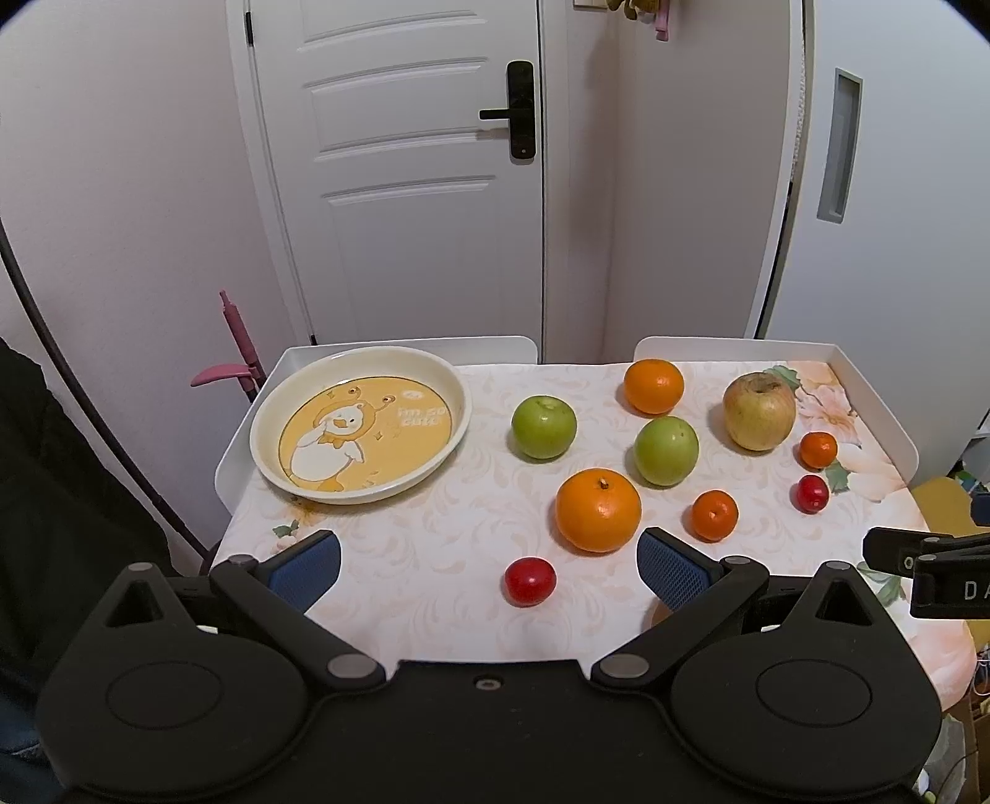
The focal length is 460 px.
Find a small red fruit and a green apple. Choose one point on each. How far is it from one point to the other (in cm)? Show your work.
Small red fruit: pixel (531, 579), depth ≈ 27.6 cm
Green apple: pixel (544, 426), depth ≈ 35.8 cm
Offset in the image plane ≈ 9.7 cm
Depth offset = 35.8 − 27.6 = 8.2 cm
Distance = √(offset in the image plane² + depth offset²) = √(9.7² + 8.2²) = 12.7 cm
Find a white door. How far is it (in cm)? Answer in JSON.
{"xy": [396, 174], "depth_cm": 109.9}
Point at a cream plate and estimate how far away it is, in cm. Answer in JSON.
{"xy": [361, 370], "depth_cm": 46.4}
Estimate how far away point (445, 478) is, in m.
0.373
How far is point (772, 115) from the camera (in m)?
0.353
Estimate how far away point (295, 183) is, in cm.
109.6
